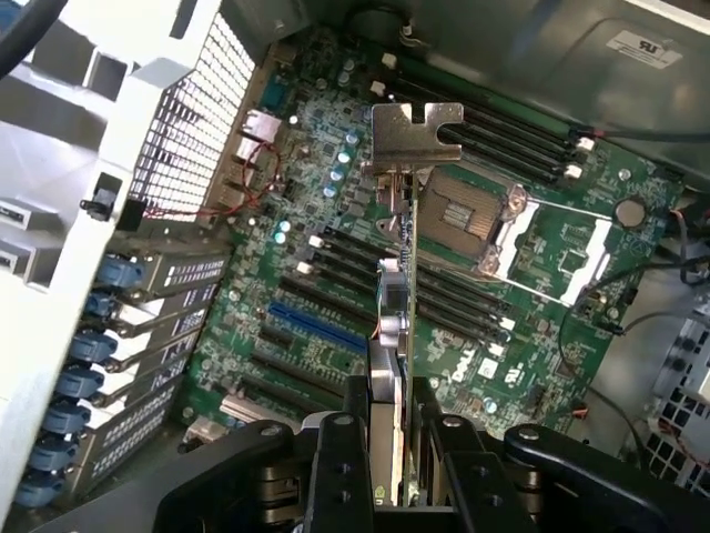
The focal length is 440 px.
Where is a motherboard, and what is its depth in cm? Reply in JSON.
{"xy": [546, 210], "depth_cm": 31.4}
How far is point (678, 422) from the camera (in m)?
0.306
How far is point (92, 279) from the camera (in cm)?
18.0
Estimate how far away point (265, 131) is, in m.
0.291
